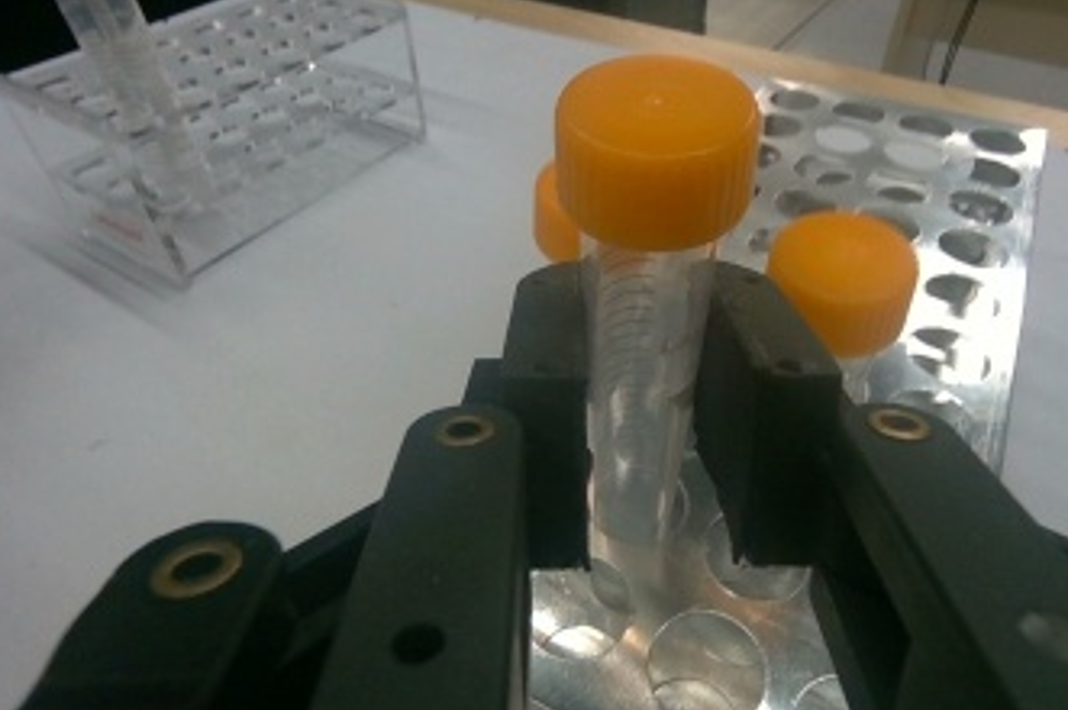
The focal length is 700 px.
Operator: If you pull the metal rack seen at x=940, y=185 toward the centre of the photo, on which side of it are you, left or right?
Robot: left
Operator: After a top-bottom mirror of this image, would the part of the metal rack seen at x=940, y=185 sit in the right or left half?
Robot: right
